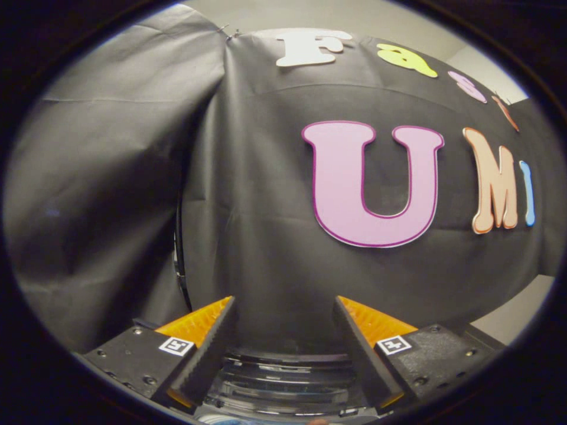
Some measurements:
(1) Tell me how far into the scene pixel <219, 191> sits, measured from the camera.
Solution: about 37.3 centimetres
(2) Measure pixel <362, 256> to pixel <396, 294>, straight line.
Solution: about 14.0 centimetres
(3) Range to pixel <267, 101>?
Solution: about 40.8 centimetres
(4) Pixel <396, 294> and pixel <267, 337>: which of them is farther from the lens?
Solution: pixel <267, 337>
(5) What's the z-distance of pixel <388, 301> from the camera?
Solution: about 34.5 centimetres
